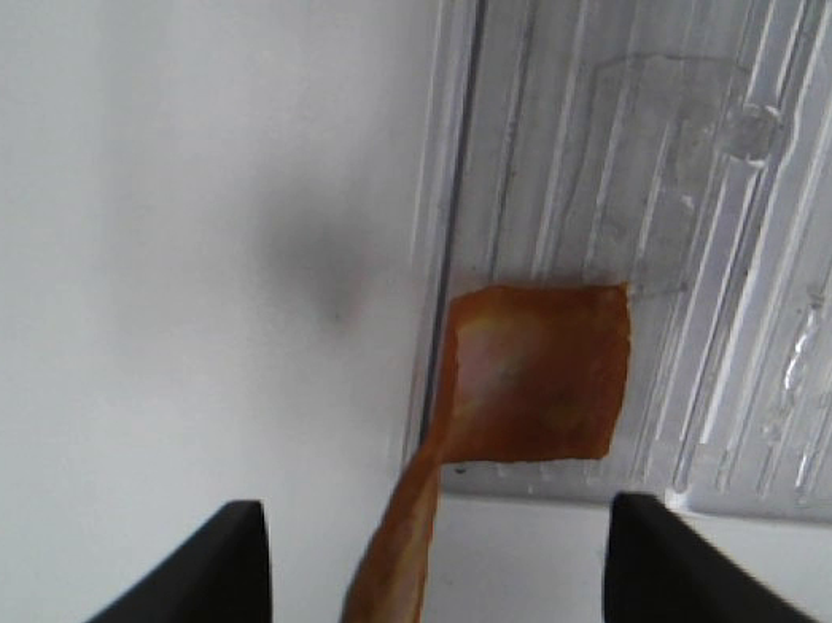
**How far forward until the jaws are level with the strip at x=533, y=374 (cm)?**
Approx. 6.1 centimeters.

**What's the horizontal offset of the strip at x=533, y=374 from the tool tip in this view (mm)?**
Maybe 23 millimeters right.

